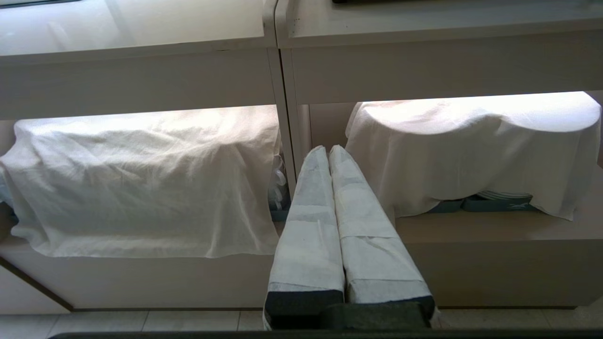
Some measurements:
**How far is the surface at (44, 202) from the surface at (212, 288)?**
50.1 cm

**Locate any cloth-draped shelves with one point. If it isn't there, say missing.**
(141, 179)

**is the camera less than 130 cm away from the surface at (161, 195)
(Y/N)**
Y

